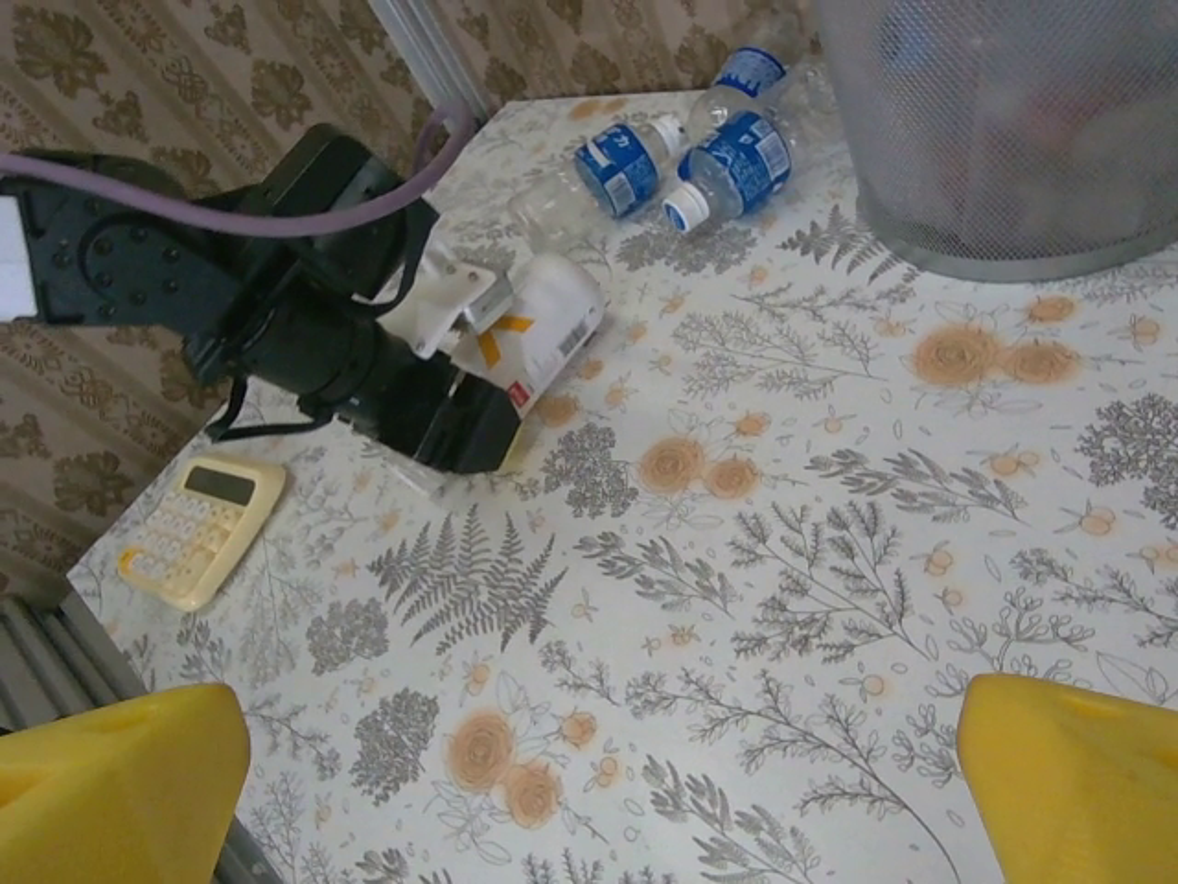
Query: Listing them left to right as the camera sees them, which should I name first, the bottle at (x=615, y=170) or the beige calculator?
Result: the beige calculator
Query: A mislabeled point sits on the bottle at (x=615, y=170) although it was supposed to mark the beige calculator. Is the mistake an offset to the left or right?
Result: right
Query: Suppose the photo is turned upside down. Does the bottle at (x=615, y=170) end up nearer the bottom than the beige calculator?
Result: yes
